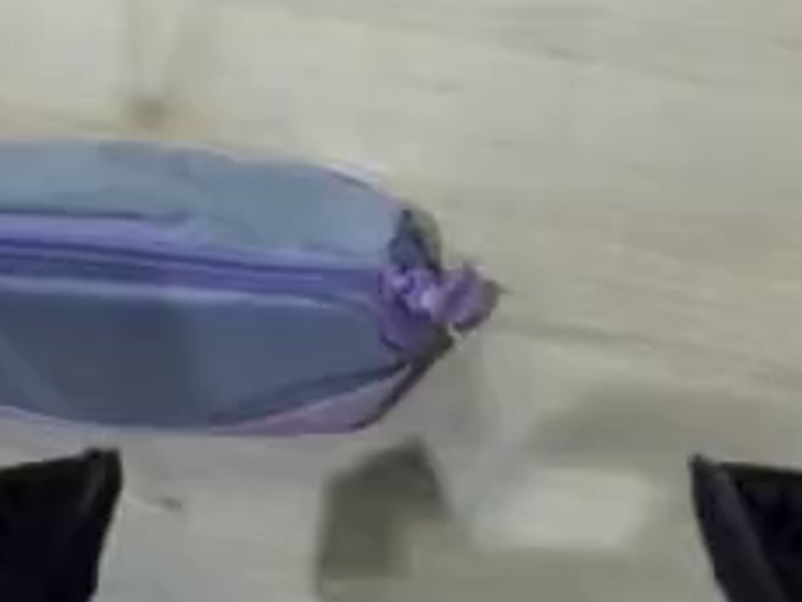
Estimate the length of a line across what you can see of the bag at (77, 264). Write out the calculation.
Actual span ≈ 8.4 cm
Endpoints: (68, 423), (85, 143)
Span in the image = sqrt((85 - 68)^2 + (423 - 143)^2) = 281 px
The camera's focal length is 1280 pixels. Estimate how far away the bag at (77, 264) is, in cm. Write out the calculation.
Distance = focal length * actual span / span in the image = 1280 * 8.4 / 281 = 38.3 cm
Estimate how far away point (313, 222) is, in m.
0.361
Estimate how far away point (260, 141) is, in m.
0.423
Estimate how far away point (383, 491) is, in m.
0.412
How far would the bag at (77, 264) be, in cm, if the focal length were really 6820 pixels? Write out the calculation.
Distance = focal length * actual span / span in the image = 6820 * 8.4 / 281 = 203.9 cm
